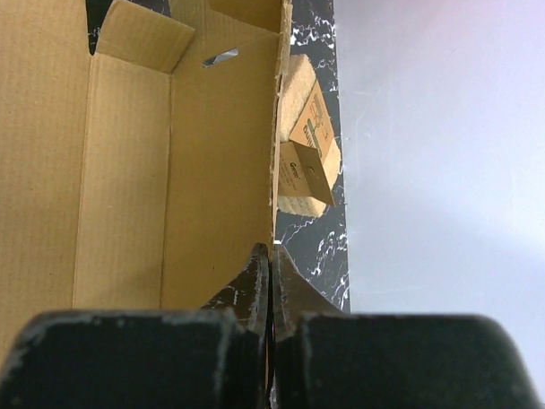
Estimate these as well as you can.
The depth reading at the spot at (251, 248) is 7.0 inches.
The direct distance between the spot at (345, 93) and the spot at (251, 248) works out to 19.1 inches.
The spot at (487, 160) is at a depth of 21.0 inches.
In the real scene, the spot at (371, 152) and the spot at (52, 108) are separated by 20.2 inches, point to point.
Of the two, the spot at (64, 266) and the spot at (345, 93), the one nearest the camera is the spot at (64, 266).
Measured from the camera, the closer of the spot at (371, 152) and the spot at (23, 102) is the spot at (23, 102).
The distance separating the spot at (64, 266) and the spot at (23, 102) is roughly 3.5 inches.
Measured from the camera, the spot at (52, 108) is 7.5 inches away.
